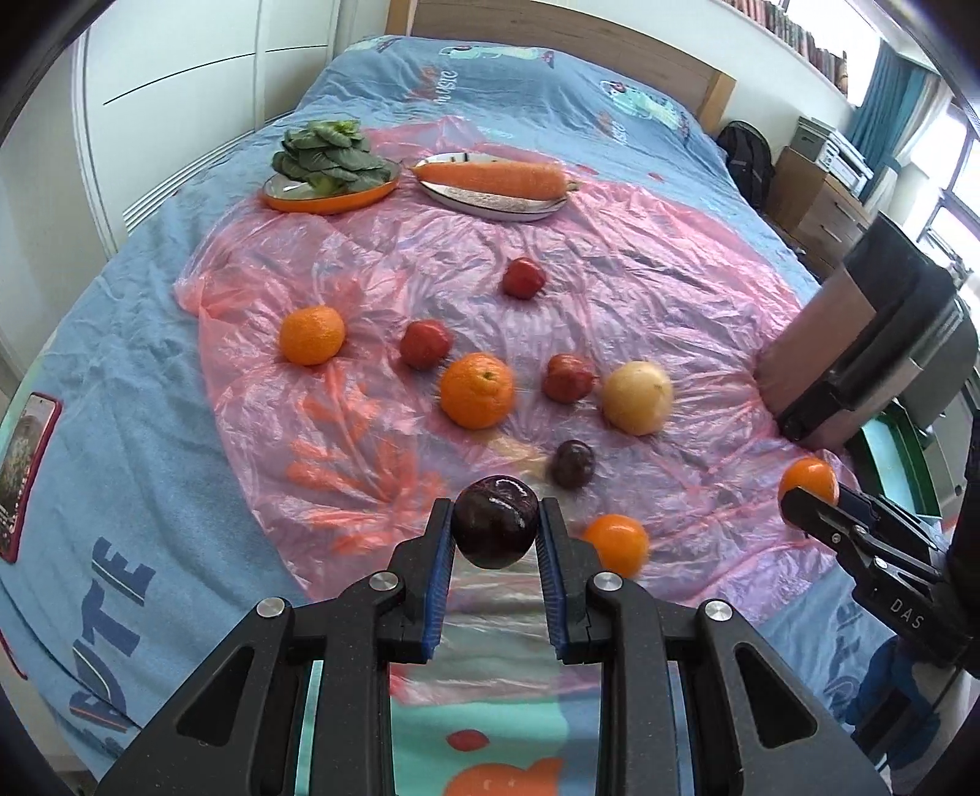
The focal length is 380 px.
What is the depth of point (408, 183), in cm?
40.1
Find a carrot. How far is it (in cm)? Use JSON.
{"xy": [493, 177], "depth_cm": 37.2}
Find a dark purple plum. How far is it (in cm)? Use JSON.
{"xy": [497, 521], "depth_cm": 10.4}
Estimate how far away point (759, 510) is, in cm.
22.0
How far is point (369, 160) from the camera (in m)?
0.356
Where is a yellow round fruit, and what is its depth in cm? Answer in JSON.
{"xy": [637, 397], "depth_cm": 23.0}
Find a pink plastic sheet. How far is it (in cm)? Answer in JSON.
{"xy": [613, 256], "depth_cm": 35.1}
